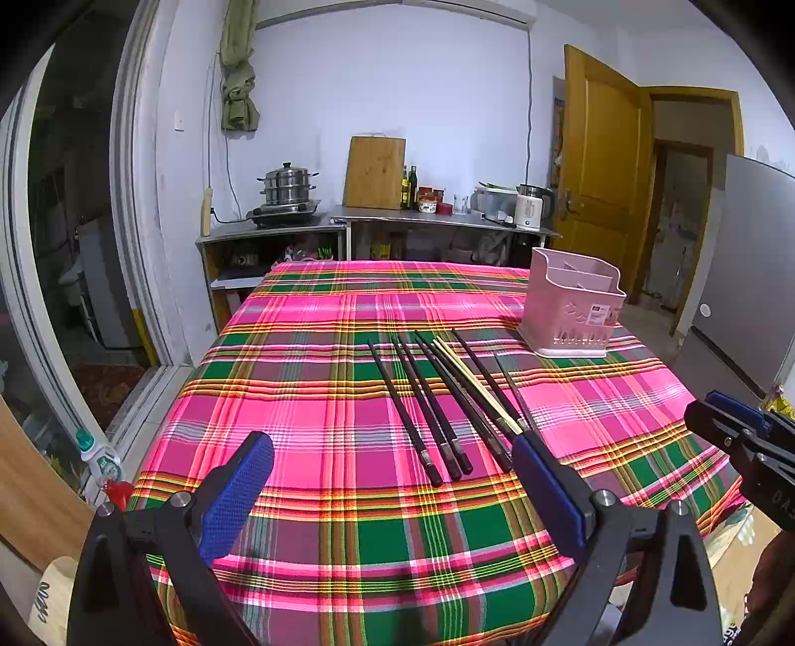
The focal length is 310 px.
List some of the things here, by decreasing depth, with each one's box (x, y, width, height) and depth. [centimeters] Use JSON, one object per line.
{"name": "wooden cutting board", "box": [343, 136, 63, 74], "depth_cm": 154.9}
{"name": "white electric kettle", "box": [514, 184, 42, 47], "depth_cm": 134.0}
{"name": "pink plastic utensil holder", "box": [518, 248, 109, 110], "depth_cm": 37.0}
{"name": "black chopstick", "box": [428, 344, 88, 101], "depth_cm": 30.8}
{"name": "black chopstick", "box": [415, 332, 97, 141], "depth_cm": 29.9}
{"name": "black chopstick", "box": [368, 341, 74, 146], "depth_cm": 27.5}
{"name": "black chopstick", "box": [398, 336, 75, 139], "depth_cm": 26.3}
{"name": "black chopstick", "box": [392, 338, 70, 143], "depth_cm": 26.0}
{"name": "plaid tablecloth", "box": [131, 262, 607, 384], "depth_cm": 19.3}

